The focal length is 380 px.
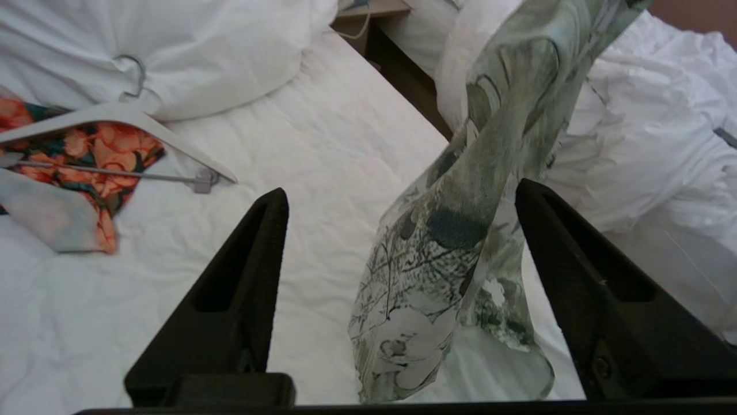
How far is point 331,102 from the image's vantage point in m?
0.92

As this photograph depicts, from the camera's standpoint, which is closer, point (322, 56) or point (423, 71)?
point (322, 56)

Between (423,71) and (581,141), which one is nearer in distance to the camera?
(581,141)

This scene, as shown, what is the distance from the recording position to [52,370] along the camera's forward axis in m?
0.47

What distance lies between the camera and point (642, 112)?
3.044 ft

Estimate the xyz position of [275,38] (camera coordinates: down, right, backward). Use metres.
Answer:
(-0.388, -0.206, -0.824)

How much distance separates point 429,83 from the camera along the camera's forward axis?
1.61 meters

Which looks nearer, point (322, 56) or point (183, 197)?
point (183, 197)

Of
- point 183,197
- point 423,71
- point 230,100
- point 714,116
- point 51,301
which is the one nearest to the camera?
point 51,301

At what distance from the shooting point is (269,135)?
817mm

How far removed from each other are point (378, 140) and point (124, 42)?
527mm

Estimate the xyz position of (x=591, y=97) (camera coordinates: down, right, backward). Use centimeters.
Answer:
(-32.2, 61.7, -102.0)

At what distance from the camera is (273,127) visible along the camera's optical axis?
832mm

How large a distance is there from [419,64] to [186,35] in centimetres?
111.0

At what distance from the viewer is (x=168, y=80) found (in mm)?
722

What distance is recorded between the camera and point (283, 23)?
83.6 cm

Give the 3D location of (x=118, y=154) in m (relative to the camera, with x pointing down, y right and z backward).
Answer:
(-0.111, -0.467, -0.694)

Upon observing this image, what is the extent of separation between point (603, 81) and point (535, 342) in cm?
81.0

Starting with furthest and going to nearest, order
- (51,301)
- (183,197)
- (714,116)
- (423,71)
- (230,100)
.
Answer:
(423,71) → (714,116) → (230,100) → (183,197) → (51,301)

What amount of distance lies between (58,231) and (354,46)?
4.293ft

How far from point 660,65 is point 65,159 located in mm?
1364

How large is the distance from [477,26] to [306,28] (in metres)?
0.63

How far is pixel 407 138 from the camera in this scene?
2.853ft
